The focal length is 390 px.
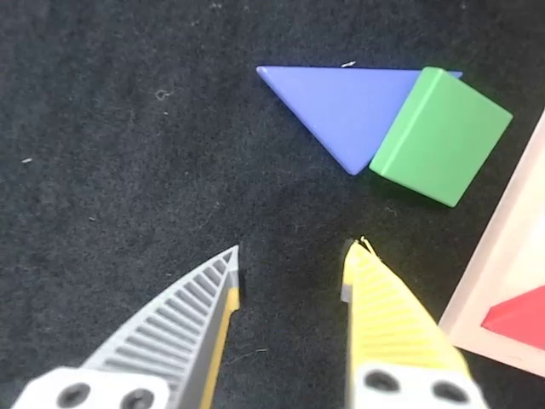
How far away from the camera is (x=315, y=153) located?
0.446 ft

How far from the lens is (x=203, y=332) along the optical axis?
9.1cm

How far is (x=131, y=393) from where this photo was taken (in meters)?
0.071

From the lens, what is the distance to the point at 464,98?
0.120 m

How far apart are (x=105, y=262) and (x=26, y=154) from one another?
46mm

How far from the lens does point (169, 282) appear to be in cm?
14.5

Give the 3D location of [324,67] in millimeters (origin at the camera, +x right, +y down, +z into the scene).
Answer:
(21, -44, 130)

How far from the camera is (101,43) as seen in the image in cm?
12.8

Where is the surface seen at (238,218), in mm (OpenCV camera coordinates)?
(-9, 7, 140)

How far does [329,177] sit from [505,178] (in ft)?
0.205

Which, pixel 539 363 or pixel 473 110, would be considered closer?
pixel 473 110

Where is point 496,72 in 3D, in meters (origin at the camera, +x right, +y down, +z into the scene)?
(0.078, -0.043, 0.131)

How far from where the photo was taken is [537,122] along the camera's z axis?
0.440ft

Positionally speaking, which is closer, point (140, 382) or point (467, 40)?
point (140, 382)

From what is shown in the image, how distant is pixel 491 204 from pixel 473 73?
0.047 meters

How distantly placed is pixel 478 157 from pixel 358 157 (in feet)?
0.124

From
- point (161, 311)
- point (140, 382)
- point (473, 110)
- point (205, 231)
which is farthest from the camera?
point (205, 231)

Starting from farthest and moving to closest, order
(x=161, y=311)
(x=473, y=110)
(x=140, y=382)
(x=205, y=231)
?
(x=205, y=231) > (x=473, y=110) > (x=161, y=311) > (x=140, y=382)

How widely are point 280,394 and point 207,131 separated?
0.352 ft

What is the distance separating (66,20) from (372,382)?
136 mm

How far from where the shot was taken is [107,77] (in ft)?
0.428

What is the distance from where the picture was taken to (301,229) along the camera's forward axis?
14.1cm

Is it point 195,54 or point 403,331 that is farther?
point 195,54
